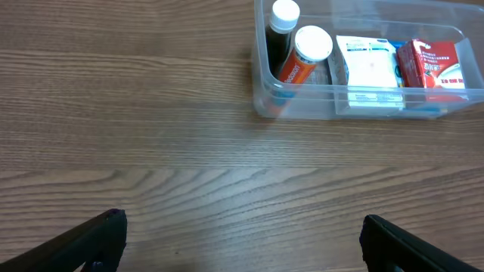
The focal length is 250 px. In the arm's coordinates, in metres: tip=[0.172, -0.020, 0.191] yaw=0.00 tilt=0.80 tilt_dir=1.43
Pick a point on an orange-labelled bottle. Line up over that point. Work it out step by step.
Orange-labelled bottle: at (307, 52)
Spot straight below the gripper: (215, 222)
Gap right in the picture ≈ 0.065 m
Gap up in the picture ≈ 0.137 m
Picture right, in the arm's axes = (cos(yaw), sin(yaw)) = (cos(0.00), sin(0.00)) = (1.000, 0.000)
Picture up, in the arm's axes = (-sin(yaw), cos(yaw)) = (0.000, 1.000)
Move = gap right · picture right + gap up · picture up = 0.065 · (1.000, 0.000) + 0.137 · (0.000, 1.000) = (0.065, 0.137) m
Goal = tip + move = (0.172, -0.020) + (0.065, 0.137) = (0.237, 0.117) m
Length of the move = √(0.065² + 0.137²) = 0.152 m
Lined up before moving (within 0.02 m)? 0.152 ≥ 0.02, so no
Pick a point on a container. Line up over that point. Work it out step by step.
Container: at (264, 98)
Spot straight below the gripper: (215, 222)
Gap right in the picture ≈ 0.046 m
Gap up in the picture ≈ 0.134 m
Picture right, in the arm's axes = (cos(yaw), sin(yaw)) = (cos(0.00), sin(0.00)) = (1.000, 0.000)
Picture up, in the arm's axes = (-sin(yaw), cos(yaw)) = (0.000, 1.000)
Move = gap right · picture right + gap up · picture up = 0.046 · (1.000, 0.000) + 0.134 · (0.000, 1.000) = (0.046, 0.134) m
Goal = tip + move = (0.172, -0.020) + (0.046, 0.134) = (0.218, 0.114) m
Length of the move = √(0.046² + 0.134²) = 0.142 m
Lined up before moving (within 0.02 m)? 0.142 ≥ 0.02, so no
